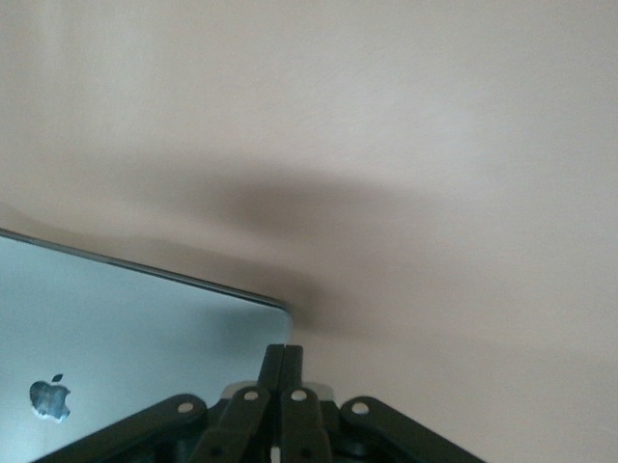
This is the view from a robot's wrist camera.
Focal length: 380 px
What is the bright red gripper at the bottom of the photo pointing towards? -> The gripper is black, not red.
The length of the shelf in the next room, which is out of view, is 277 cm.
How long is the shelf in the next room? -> The shelf in the next room is 277 cm long.
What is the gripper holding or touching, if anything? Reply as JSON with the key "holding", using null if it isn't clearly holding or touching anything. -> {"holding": null}
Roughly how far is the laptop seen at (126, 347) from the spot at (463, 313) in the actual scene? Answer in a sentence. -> My estimate is 21.6 cm.
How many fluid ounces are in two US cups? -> There are 16 US fluid ounces in two US cups.
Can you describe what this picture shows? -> A black gripper reaches in from the bottom edge beside a silvery device with an Apple logo, against a plain pale surface with soft shadows.
